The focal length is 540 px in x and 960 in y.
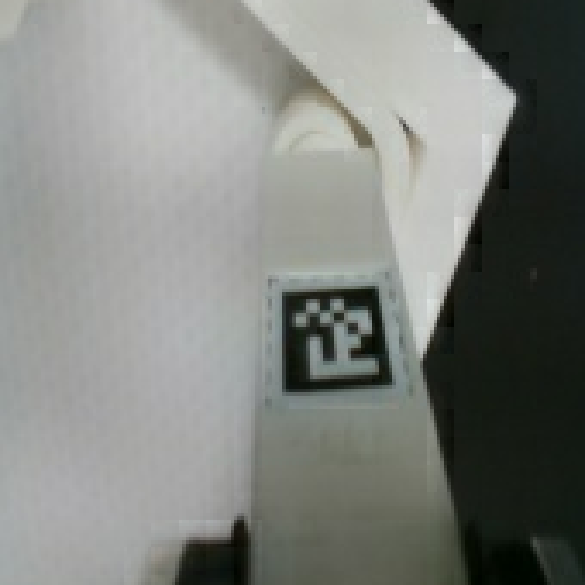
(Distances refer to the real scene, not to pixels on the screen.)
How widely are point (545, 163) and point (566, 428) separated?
64 mm

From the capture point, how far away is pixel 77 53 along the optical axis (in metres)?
0.190

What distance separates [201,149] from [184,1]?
0.028 metres

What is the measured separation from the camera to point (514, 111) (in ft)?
0.638

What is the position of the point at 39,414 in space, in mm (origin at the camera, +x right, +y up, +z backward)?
(-96, -26, -214)

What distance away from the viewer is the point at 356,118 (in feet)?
0.556

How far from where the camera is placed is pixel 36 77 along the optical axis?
191 millimetres

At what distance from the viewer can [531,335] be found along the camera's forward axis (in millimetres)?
210

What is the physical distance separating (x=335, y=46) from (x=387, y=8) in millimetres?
17

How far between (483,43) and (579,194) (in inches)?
1.99

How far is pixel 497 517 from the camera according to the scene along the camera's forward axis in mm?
224

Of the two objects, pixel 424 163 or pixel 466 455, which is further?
pixel 466 455

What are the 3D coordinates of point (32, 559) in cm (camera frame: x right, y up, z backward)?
(-10.4, -6.0, -22.5)

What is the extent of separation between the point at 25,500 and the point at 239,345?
92mm

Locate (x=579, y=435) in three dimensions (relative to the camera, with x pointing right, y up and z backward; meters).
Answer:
(0.118, -0.033, -0.217)

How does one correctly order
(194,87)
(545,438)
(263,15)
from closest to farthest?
(263,15) < (194,87) < (545,438)

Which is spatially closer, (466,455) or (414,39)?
(414,39)

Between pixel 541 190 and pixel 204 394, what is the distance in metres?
0.135

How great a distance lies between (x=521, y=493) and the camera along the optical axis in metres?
0.222

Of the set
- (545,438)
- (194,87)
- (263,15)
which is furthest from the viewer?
(545,438)

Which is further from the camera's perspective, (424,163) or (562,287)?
(562,287)

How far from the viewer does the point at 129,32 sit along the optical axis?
188mm

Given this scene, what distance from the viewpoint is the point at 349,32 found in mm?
163
